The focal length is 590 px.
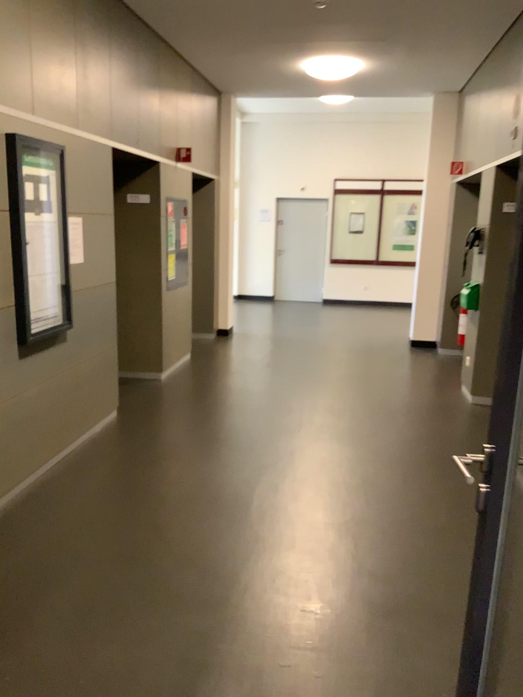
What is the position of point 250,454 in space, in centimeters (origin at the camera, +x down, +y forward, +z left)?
(78, 400, 7)

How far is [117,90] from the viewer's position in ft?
14.1

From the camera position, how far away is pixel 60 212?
352 cm

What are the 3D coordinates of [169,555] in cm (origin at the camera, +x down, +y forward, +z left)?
(102, 278, 43)

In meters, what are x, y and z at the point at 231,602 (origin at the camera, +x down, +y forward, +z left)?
(1.09, 2.45, 0.12)

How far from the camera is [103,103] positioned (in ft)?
13.7

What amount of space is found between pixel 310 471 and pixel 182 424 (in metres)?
1.21

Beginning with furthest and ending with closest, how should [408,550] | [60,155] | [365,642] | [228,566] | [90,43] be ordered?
[90,43]
[60,155]
[408,550]
[228,566]
[365,642]

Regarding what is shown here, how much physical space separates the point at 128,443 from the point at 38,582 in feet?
5.41

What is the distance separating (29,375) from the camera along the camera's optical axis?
339 centimetres

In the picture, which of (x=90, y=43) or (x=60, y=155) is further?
(x=90, y=43)

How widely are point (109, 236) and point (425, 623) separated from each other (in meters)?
3.39

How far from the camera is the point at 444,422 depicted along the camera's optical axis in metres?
4.63

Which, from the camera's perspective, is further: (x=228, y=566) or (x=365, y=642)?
(x=228, y=566)

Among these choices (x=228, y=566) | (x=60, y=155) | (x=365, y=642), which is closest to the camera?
(x=365, y=642)

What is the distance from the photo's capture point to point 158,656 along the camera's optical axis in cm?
213

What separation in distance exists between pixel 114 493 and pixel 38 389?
2.51ft

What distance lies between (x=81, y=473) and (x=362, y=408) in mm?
2344

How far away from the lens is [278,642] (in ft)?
7.32

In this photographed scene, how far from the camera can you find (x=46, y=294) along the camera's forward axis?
3459 mm

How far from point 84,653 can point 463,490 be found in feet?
7.78

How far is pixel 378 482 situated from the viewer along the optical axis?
11.9 ft

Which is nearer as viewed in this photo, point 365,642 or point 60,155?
point 365,642
